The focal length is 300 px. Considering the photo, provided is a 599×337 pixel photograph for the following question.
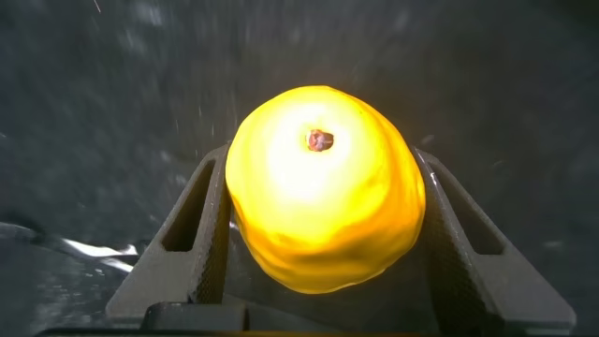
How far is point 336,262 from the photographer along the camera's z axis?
0.283 ft

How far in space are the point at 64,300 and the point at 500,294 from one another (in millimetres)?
172

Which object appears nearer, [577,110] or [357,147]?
[357,147]

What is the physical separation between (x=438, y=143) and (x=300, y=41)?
85 mm

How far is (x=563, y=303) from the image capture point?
0.230 ft

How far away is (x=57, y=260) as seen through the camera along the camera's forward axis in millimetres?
139

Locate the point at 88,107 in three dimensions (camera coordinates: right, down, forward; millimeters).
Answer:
(-99, -30, 143)

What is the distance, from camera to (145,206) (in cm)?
14.3

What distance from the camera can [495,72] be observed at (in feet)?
0.51

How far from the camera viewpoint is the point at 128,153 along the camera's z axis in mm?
143

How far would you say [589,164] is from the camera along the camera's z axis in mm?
157

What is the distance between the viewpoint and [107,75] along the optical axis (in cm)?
14.3

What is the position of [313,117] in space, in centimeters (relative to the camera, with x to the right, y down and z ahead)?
(0.4, -1.4, 7.9)

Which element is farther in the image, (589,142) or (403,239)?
(589,142)

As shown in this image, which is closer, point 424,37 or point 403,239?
point 403,239

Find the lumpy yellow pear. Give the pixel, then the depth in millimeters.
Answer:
(322, 187), 74 millimeters

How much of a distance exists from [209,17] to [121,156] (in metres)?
0.08
